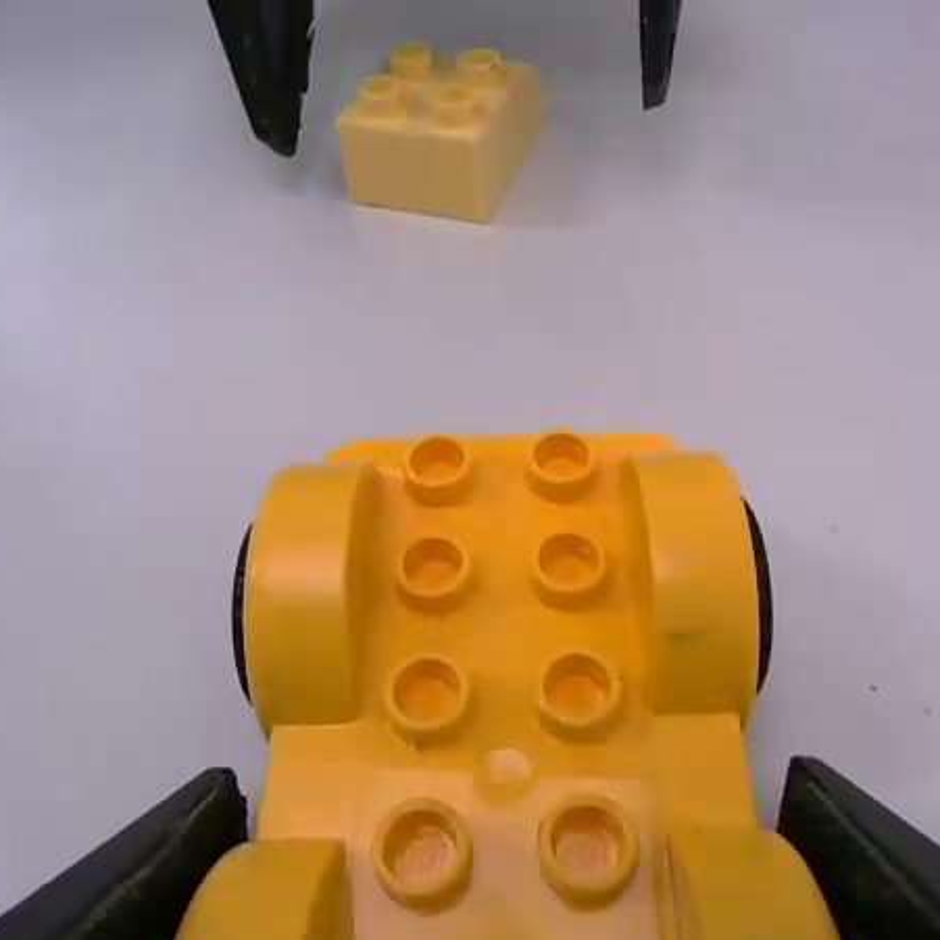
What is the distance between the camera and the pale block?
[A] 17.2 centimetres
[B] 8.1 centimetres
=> [A] 17.2 centimetres
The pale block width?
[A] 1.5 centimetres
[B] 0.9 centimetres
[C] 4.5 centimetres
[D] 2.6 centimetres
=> [C] 4.5 centimetres
